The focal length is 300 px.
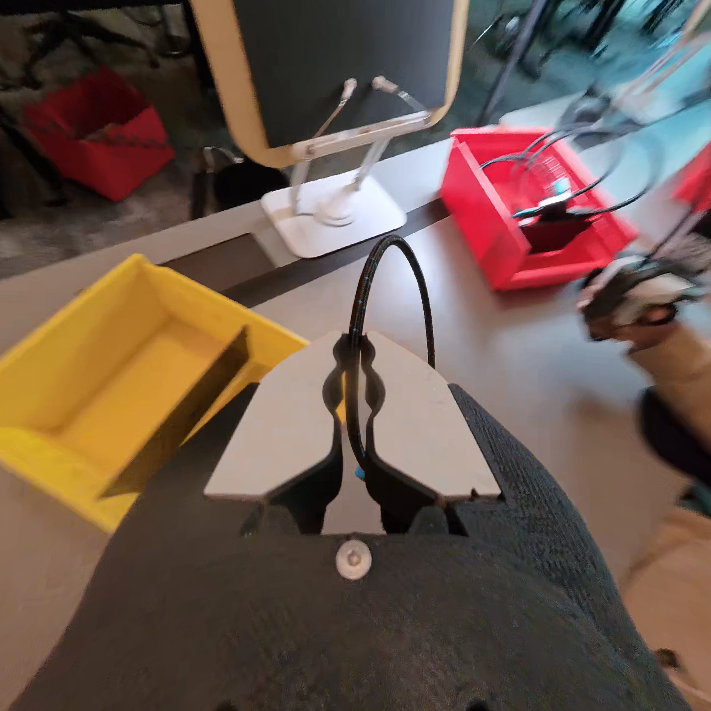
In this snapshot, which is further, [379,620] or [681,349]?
[681,349]

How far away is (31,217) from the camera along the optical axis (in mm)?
1279

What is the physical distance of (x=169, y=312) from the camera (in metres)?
0.400

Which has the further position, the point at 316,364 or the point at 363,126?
the point at 363,126

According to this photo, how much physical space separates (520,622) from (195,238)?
0.567m

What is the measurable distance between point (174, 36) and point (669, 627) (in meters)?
3.230

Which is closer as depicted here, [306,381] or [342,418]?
[306,381]

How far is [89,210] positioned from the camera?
1.337 meters

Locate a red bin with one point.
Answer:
(481, 215)

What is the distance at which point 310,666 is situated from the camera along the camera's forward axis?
3.9 cm

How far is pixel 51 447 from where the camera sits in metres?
0.303

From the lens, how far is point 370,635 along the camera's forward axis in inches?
1.65

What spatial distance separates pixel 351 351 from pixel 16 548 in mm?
408

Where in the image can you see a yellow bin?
(69, 327)

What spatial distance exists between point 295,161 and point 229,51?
0.109 metres

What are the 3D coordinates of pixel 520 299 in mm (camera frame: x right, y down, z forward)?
(290, -99, 524)

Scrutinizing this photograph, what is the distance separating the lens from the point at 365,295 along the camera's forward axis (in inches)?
5.31

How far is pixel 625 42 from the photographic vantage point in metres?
3.182

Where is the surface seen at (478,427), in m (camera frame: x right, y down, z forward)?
(0.033, 0.019, 0.080)
